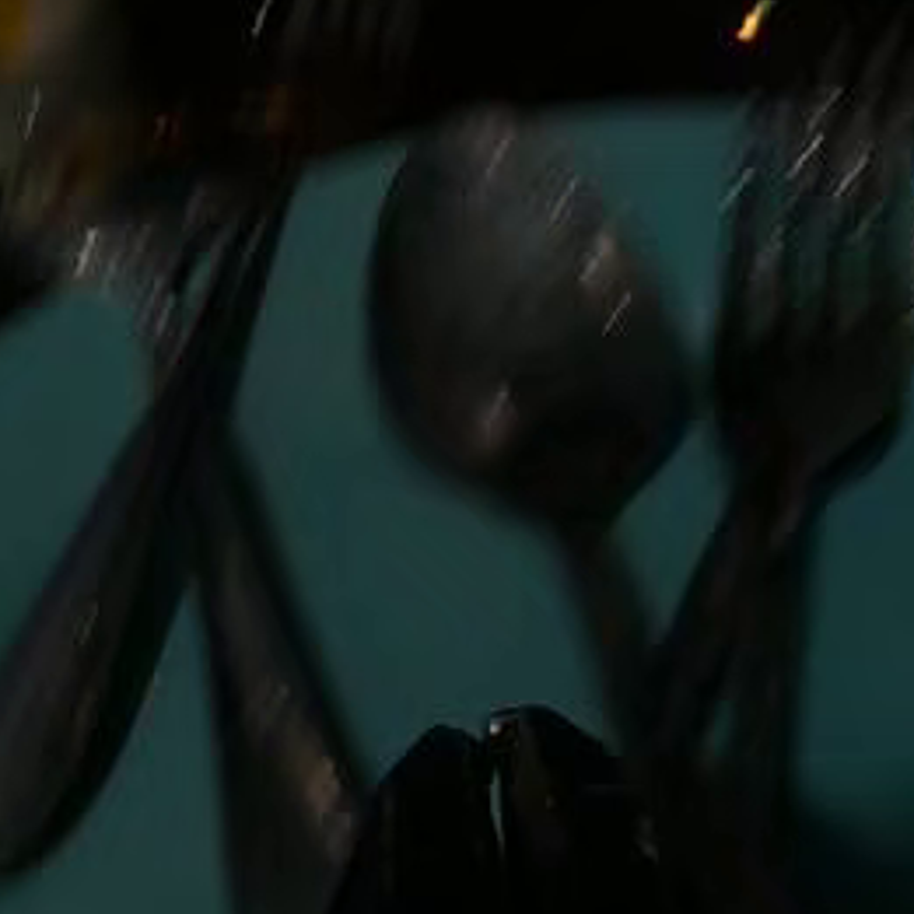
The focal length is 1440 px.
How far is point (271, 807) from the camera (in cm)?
16.6
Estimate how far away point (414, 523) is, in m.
0.186
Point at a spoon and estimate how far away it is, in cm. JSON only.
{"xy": [530, 362], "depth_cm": 18.6}
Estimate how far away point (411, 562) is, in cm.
18.4
